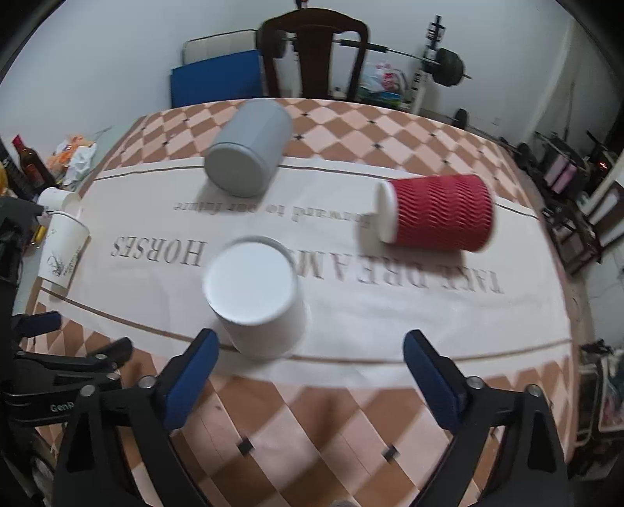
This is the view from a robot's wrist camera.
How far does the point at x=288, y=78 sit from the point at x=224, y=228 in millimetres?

approximately 2178 millimetres

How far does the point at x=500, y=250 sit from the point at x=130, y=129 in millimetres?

approximately 699 millimetres

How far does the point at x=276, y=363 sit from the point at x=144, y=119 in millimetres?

approximately 560 millimetres

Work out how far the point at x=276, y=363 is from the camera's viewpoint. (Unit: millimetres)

approximately 170 millimetres

